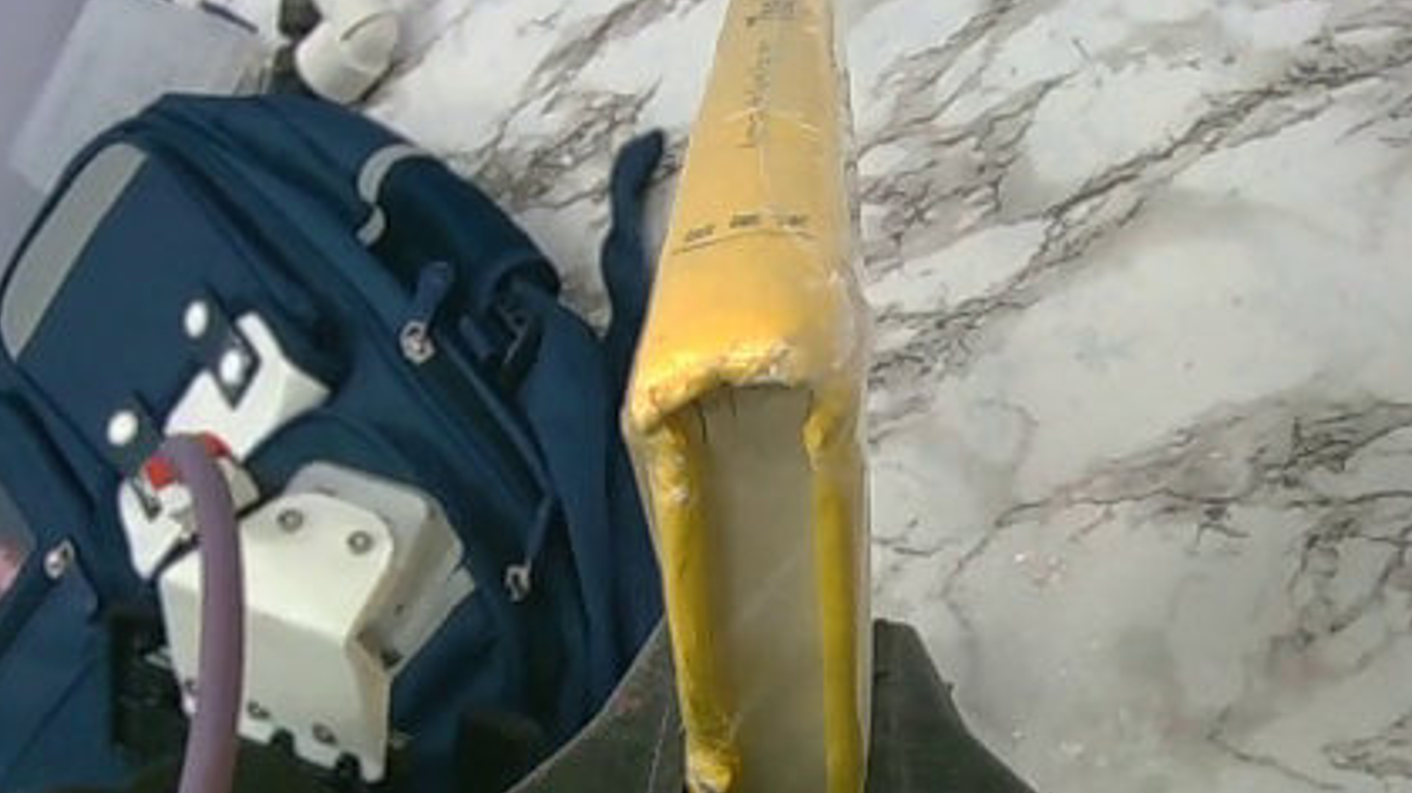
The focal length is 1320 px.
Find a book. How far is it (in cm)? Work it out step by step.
Pixel: (758, 337)
Edge pixels: (663, 579), (868, 575)
Size in the image = sqrt((868 - 663)^2 + (579 - 575)^2) = 205 px
Actual size: about 1.3 cm
Depth = focal length * actual size / size in the image = 1320 * 1.3 / 205 = 8.4 cm
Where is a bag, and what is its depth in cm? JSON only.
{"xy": [146, 367], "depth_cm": 54.2}
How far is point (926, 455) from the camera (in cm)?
45.4
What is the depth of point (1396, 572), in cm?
36.3
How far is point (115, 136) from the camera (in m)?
0.57
